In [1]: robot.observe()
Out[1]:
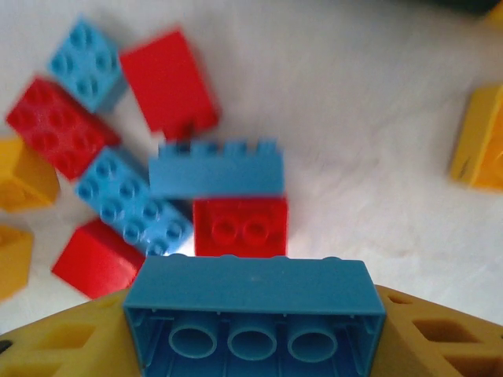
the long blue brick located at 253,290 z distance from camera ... 0.071m
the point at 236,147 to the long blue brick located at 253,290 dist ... 0.084m
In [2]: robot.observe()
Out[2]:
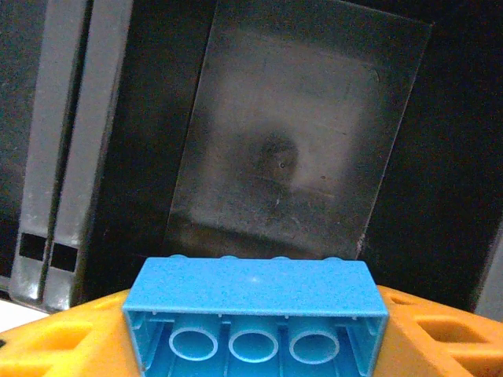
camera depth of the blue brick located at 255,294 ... 0.075m
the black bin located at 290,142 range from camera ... 0.149m
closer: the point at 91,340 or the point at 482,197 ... the point at 91,340
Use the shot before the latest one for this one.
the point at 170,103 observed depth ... 0.138m
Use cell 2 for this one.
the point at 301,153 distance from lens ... 0.149m
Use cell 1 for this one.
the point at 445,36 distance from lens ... 0.151m
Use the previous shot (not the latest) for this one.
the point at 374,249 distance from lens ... 0.175m
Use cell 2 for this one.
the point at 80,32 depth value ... 0.073m
